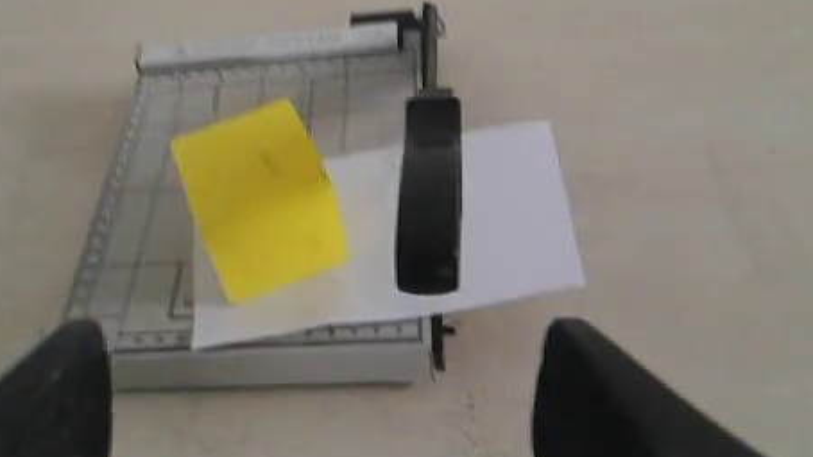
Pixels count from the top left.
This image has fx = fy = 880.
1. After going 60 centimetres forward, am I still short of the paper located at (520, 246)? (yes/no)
No.
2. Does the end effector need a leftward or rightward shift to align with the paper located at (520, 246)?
Right.
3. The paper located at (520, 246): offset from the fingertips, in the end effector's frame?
9.6 centimetres to the right, 12.1 centimetres down, 27.9 centimetres forward.
